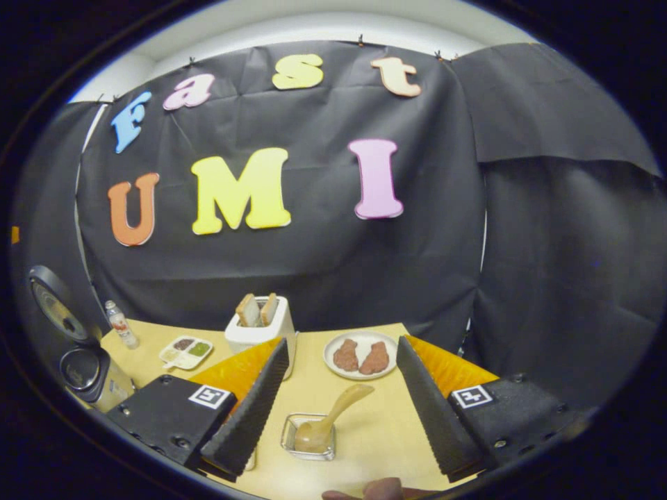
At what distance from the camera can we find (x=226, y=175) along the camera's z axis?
0.732 metres

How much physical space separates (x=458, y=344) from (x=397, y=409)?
2.497ft

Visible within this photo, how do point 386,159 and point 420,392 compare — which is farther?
point 386,159

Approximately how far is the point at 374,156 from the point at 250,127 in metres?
0.502

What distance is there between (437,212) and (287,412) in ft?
2.936

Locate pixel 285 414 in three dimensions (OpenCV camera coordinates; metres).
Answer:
(-0.107, 0.395, 0.345)

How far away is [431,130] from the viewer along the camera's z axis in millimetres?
764

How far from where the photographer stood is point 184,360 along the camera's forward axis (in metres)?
0.477

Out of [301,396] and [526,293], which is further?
[526,293]

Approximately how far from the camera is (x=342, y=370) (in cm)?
48.8

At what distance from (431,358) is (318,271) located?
725mm

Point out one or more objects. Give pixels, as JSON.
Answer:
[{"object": "desk", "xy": [375, 430]}, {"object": "clear chopstick holder", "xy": [308, 438]}]

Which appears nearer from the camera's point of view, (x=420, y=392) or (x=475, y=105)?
(x=420, y=392)

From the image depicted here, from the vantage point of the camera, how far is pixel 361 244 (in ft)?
2.703

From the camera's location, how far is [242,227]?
777 mm

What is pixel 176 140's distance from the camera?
0.622m

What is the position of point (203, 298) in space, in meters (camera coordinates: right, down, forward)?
(-0.527, 0.220, 0.778)

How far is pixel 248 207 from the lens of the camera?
2.550 ft
